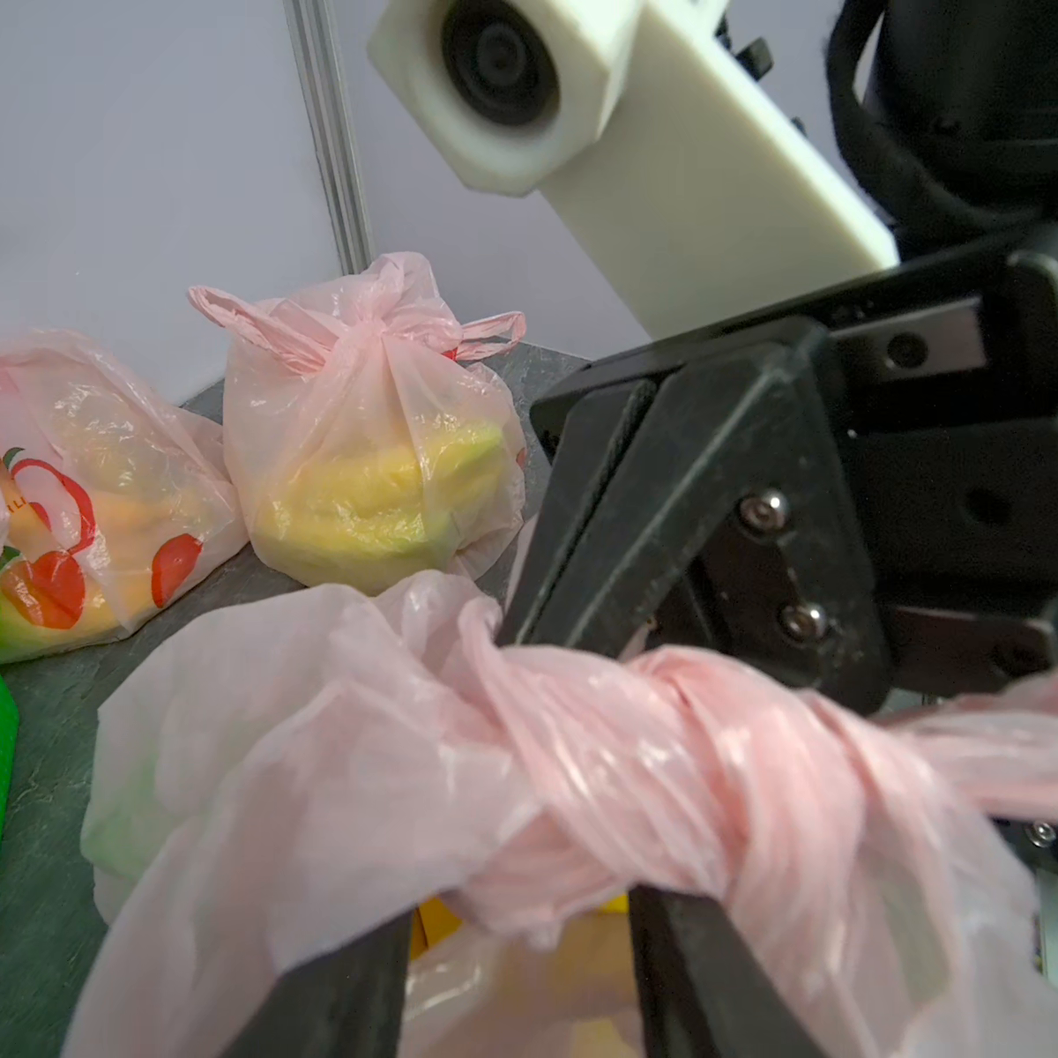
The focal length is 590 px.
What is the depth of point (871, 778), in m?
0.070
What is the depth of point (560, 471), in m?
0.101
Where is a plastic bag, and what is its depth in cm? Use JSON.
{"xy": [378, 450], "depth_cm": 39.1}
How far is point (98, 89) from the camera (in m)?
0.526
